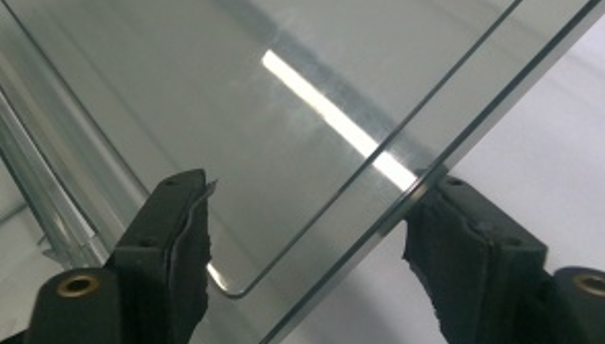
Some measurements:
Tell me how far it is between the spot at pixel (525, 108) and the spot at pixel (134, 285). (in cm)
about 14.4 cm
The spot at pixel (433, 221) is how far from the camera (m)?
about 0.089 m
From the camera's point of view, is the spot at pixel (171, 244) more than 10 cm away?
no
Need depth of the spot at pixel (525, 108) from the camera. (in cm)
about 16.0 cm
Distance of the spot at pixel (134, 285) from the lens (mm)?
about 67 mm
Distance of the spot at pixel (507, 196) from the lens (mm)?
about 146 mm
